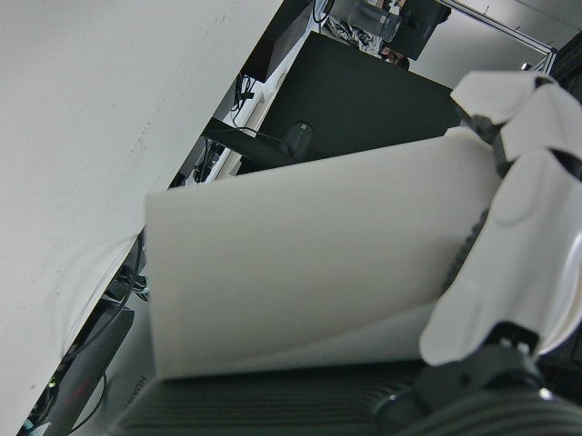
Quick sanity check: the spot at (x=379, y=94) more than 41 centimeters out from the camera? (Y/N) Y
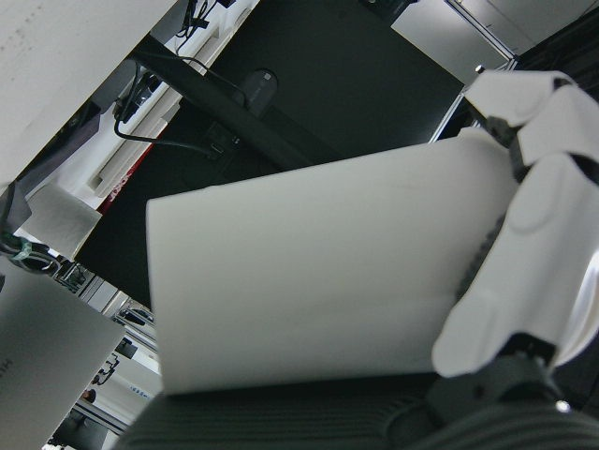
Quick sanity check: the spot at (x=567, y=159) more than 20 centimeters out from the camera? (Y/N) N
